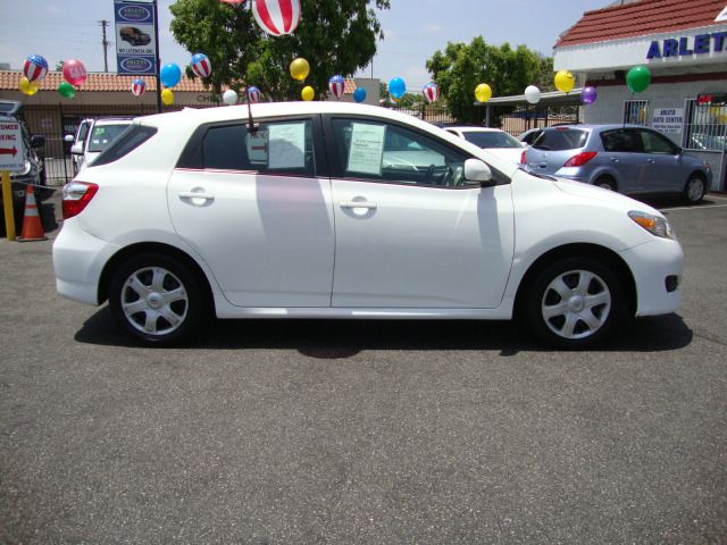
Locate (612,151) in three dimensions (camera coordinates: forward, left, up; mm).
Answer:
(11867, -4483, 2175)

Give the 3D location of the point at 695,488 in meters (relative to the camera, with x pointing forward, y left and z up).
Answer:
(2.94, -1.48, -0.96)

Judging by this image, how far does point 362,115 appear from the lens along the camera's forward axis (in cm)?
463

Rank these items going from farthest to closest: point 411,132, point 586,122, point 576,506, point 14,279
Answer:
point 586,122 > point 14,279 > point 411,132 > point 576,506

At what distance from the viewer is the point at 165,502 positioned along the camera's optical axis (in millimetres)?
2836

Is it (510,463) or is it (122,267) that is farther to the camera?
(122,267)

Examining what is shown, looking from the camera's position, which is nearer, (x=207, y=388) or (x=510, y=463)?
(x=510, y=463)

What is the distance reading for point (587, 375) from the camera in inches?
168

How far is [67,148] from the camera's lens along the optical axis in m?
29.6

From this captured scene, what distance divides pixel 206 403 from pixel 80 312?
243 centimetres

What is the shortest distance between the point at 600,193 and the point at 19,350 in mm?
4383

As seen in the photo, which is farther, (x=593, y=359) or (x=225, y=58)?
(x=225, y=58)

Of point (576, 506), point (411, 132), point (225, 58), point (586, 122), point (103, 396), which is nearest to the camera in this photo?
point (576, 506)

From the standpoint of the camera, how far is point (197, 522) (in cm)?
269

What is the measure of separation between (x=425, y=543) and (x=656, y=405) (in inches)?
75.2

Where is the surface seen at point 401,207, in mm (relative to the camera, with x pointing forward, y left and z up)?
(4477, -258, 443)

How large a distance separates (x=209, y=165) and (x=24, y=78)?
17684mm

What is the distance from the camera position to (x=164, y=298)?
4668mm

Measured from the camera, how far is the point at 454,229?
14.7ft

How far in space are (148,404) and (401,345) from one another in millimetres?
1857

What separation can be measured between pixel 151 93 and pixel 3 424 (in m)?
41.3

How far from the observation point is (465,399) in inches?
153

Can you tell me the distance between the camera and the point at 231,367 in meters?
4.40
